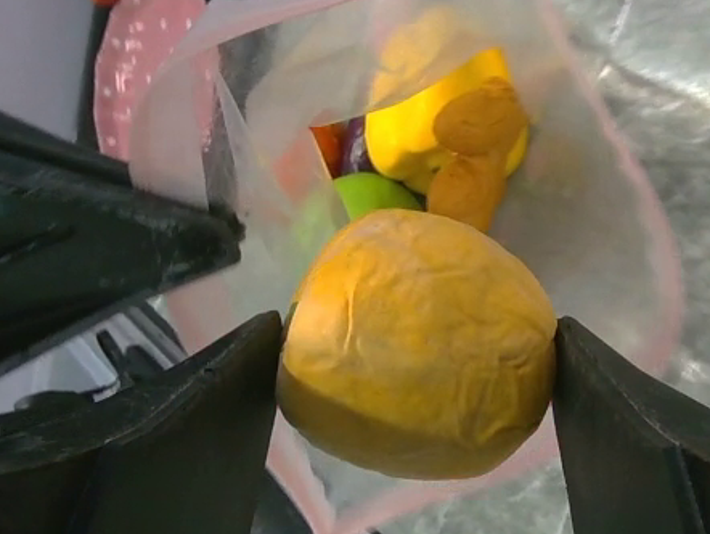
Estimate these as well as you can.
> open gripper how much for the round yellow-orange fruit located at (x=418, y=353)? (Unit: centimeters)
5.5cm
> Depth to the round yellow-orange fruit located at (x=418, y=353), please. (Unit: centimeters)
12.0cm
